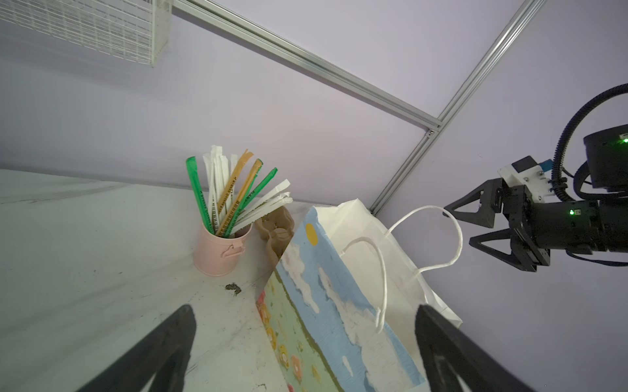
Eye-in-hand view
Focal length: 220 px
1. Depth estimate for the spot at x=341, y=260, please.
26.2 cm
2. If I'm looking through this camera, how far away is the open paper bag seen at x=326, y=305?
29.1 cm
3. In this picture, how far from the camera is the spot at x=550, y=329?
51.5 cm
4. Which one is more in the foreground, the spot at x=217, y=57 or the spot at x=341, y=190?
the spot at x=217, y=57
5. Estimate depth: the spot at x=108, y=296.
35.8 cm
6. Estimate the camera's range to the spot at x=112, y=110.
45.4 cm
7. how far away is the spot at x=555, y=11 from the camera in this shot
55.7 cm
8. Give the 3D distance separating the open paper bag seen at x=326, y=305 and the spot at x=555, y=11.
86.7 cm
